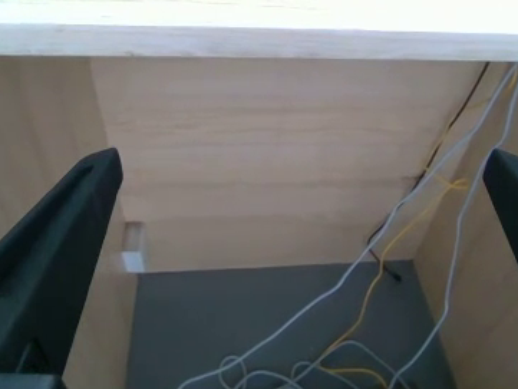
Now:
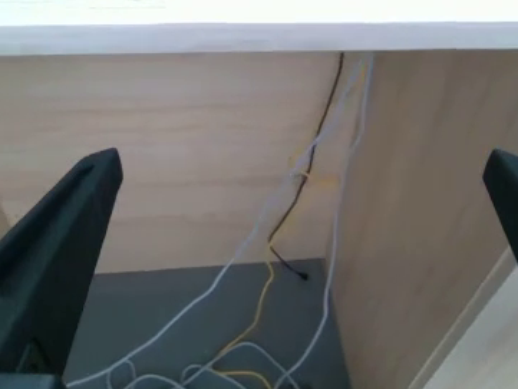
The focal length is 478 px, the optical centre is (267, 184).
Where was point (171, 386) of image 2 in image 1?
[284, 382]
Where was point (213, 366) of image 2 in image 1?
[321, 364]
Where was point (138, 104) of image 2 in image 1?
[285, 104]
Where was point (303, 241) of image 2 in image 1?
[400, 243]
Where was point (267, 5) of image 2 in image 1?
out of view
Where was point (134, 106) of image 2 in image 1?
[280, 106]
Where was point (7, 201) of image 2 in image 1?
[127, 196]
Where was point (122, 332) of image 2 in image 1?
[229, 329]
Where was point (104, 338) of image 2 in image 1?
[211, 334]
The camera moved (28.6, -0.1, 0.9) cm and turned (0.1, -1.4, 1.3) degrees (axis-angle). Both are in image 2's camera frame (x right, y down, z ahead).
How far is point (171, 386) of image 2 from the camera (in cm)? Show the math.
In image 1: (284, 382)
Lens distortion: small
Without the rotation = (284, 382) rotated by (-0.1, 1.4, -1.3) degrees = (300, 383)
Disparity in x = 300 − 171 = 129 px
Pixels from centre = 300 − 267 = 33 px
Depth = (focal length × move right − pixels from centre × move ahead) / disparity = (478 × 28.6 − 33 × 0.9) / 129 = (13670.8 − 29.7) / 129 = 13641.1 / 129 = 105.7 cm
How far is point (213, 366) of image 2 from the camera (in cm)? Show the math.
In image 1: (321, 364)
Lens distortion: small
Without the rotation = (321, 364) rotated by (-0.1, 1.4, -1.3) degrees = (337, 364)
Disparity in x = 337 − 213 = 124 px
Pixels from centre = 337 − 267 = 70 px
Depth = (focal length × move right − pixels from centre × move ahead) / disparity = (478 × 28.6 − 70 × 0.9) / 124 = (13670.8 − 63) / 124 = 13607.8 / 124 = 109.7 cm
